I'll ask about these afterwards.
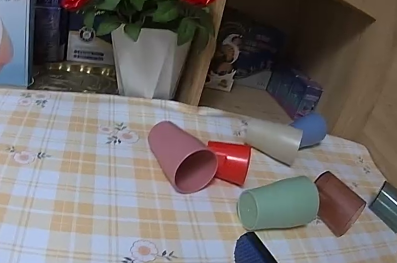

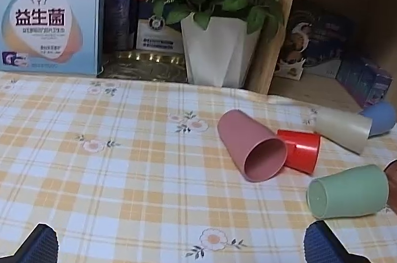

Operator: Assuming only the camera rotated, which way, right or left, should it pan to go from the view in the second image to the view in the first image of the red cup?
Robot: right
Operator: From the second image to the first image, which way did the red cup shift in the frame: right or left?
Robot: left
